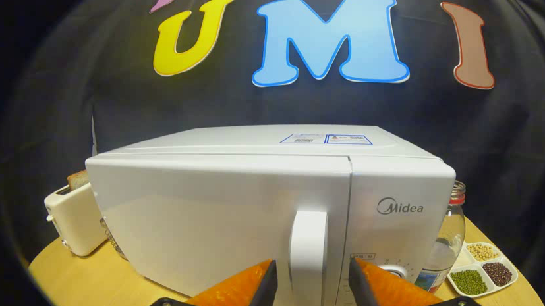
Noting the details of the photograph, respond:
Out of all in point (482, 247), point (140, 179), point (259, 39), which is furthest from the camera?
point (259, 39)

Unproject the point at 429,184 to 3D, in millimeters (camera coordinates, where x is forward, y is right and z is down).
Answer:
(103, 92, 20)

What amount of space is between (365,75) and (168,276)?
20.80 inches

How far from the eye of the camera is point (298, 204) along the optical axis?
12.5 centimetres

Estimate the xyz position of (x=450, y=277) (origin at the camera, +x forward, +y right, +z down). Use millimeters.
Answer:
(188, 262, 215)

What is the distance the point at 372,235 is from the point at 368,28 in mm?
486

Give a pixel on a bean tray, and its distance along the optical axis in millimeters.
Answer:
(484, 270), 165 millimeters

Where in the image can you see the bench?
[86, 286]

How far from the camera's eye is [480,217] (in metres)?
0.35

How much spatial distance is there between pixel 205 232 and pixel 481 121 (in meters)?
0.57

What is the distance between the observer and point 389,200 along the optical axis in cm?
11.2

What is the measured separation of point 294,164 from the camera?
0.404 ft

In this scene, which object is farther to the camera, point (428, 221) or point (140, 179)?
point (140, 179)

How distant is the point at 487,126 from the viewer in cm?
31.3

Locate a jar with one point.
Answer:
(447, 233)

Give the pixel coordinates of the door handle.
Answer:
[308,263]

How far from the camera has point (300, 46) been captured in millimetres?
440

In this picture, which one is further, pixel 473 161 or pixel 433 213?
pixel 473 161

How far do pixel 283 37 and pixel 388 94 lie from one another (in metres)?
0.29

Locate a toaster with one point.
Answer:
(74,218)

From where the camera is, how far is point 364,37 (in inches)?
15.07

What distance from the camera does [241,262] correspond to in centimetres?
15.2
